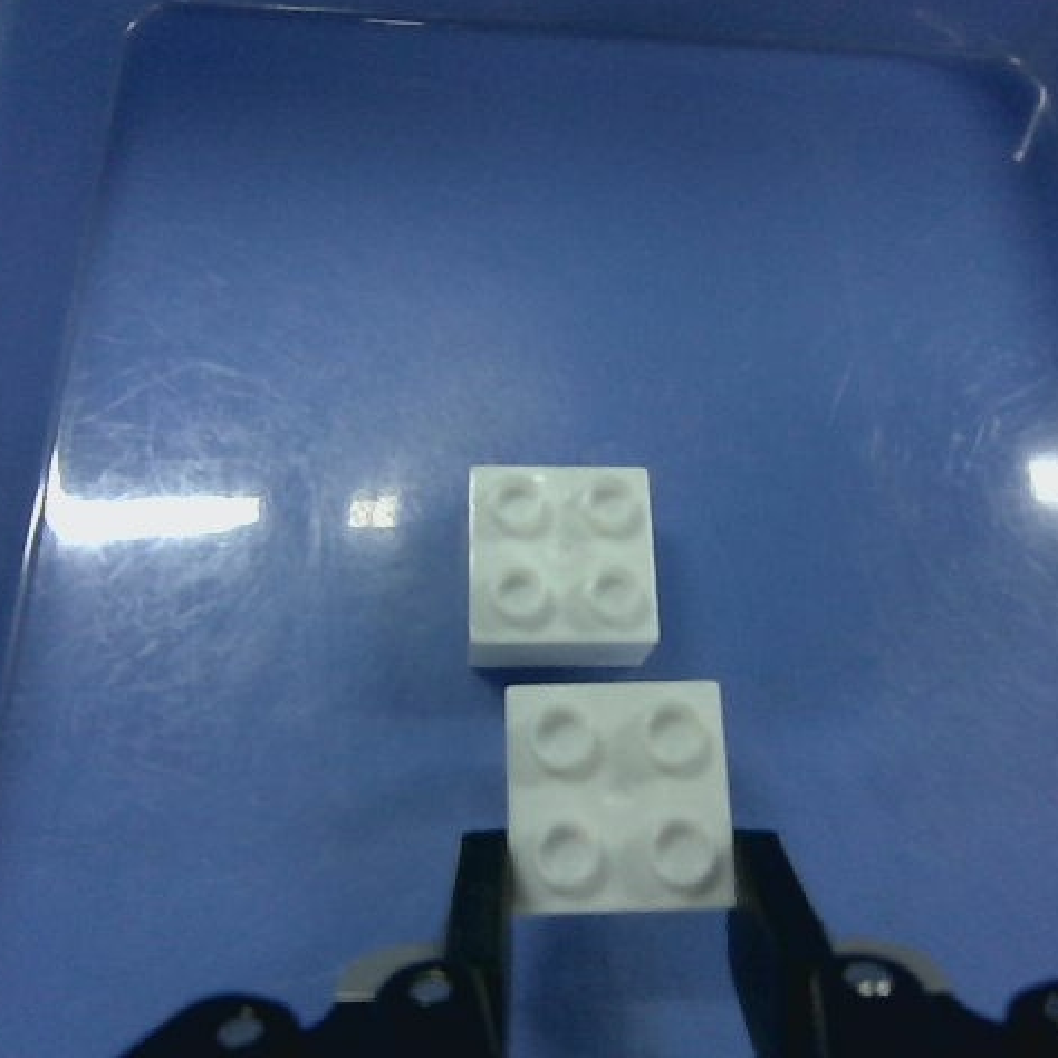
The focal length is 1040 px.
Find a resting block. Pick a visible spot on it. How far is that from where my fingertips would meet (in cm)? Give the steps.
Where the fingertips would meet: at (618, 896), depth ~ 16.0 cm
Resting block: at (563, 563), depth ~ 17.6 cm
Ahead = object depth - fingertip depth = 17.6 - 16.0 = 1.6 cm
Right of the fingertips ~ -0.8 cm
Down from the fingertips ~ -5.1 cm
Distance = sqrt(ahead**2 + right**2 + down**2) = sqrt(1.6**2 + (-0.8)**2 + (-5.1)**2) = 5.4 cm
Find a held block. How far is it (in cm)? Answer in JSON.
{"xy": [621, 797], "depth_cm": 14.6}
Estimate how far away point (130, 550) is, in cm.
19.2
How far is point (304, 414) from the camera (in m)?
0.204
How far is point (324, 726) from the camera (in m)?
0.183
